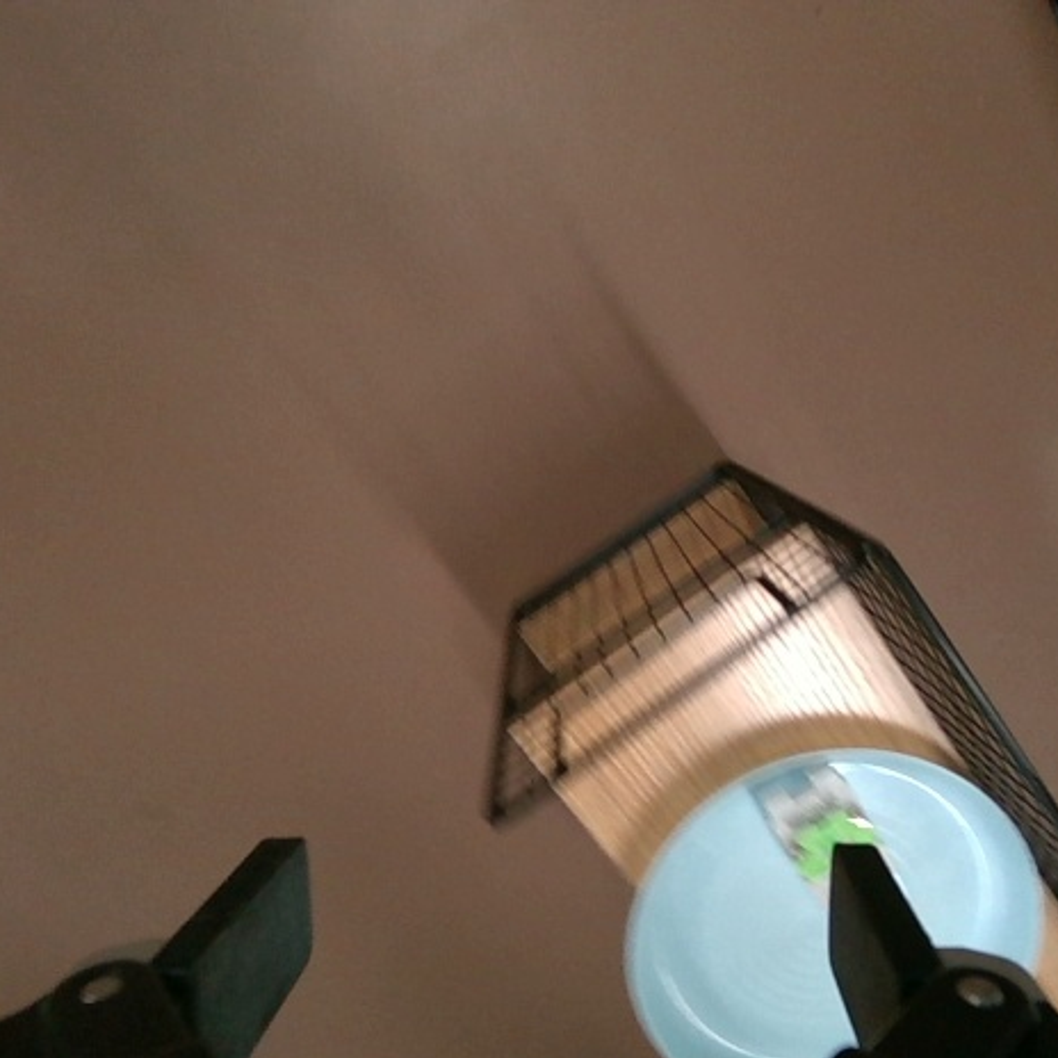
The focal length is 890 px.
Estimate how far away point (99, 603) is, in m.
0.505
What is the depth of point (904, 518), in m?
0.532
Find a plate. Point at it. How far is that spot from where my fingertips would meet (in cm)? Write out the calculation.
Where the fingertips would meet: pixel (569, 891), depth ≈ 16.4 cm
Plate: pixel (737, 1002), depth ≈ 40.8 cm
Ahead = object depth − fingertip depth = 40.8 − 16.4 = 24.4 cm
Right of the fingertips ≈ 6.3 cm
Down from the fingertips ≈ 14.4 cm
Total distance = √(ahead² + right² + down²) = √(24.4² + 6.3² + 14.4²) = 29.0 cm
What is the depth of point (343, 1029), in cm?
57.3
